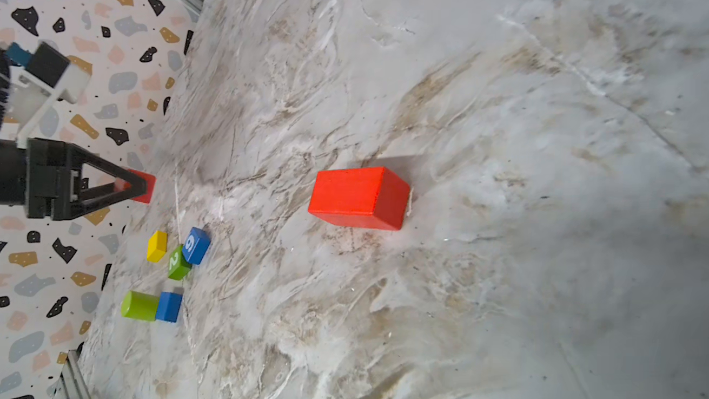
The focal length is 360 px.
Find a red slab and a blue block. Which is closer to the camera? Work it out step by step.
Red slab: pixel (361, 197), depth ≈ 21.8 cm
Blue block: pixel (196, 245), depth ≈ 40.4 cm
Depths: 21.8 < 40.4
Answer: red slab
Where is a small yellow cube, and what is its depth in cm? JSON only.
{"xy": [159, 240], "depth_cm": 50.1}
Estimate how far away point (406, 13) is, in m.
0.284
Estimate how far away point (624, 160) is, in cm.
15.4
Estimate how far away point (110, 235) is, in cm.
73.8
